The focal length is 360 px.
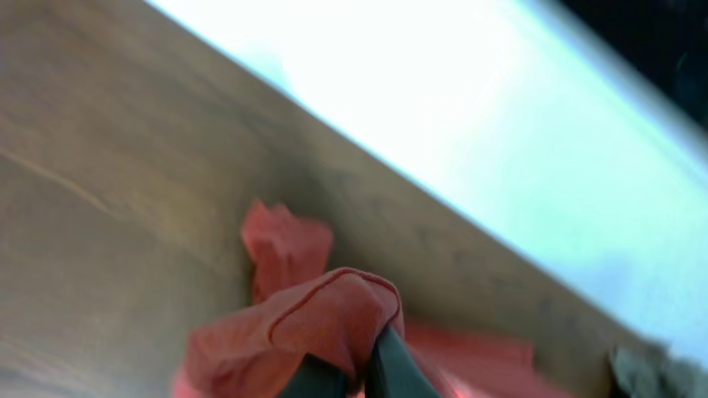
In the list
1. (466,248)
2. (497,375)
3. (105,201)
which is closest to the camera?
(105,201)

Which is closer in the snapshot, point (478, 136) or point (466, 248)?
point (478, 136)

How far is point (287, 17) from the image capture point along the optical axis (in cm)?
56.9

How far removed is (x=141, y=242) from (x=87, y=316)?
10.4 centimetres

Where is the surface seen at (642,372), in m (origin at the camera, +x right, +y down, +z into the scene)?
(0.643, 0.388, 0.801)

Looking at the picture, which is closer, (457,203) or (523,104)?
(523,104)

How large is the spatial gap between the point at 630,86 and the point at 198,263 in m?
0.661

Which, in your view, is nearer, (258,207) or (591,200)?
(258,207)

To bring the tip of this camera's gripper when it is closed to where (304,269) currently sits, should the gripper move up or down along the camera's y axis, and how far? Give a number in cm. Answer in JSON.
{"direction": "down", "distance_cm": 7.3}

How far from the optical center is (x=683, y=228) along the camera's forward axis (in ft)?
2.057

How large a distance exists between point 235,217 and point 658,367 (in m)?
0.993

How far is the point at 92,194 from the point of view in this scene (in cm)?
47.6

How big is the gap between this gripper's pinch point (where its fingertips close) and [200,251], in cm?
47.1

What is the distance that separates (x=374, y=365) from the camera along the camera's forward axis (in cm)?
6.7

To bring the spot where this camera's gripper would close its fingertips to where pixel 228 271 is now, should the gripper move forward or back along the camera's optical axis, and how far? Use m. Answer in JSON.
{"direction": "forward", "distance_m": 0.420}

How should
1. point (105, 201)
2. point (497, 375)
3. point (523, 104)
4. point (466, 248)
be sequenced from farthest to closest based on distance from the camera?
point (466, 248), point (497, 375), point (523, 104), point (105, 201)

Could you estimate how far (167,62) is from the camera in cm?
60.5

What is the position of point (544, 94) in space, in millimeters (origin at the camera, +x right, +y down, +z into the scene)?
(279, -156, 529)

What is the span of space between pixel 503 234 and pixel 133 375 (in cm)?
70.7

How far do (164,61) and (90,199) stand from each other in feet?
0.884

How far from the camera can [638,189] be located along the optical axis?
596 millimetres

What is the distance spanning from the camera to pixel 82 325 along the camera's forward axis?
16.44 inches

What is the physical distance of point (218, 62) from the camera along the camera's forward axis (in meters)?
0.650

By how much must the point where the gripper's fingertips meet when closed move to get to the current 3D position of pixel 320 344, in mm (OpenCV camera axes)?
(-6, -5, -24)

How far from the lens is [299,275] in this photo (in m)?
0.544

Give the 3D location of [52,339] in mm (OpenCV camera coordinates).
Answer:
(-344, 158, 401)

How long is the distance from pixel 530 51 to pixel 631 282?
0.593m
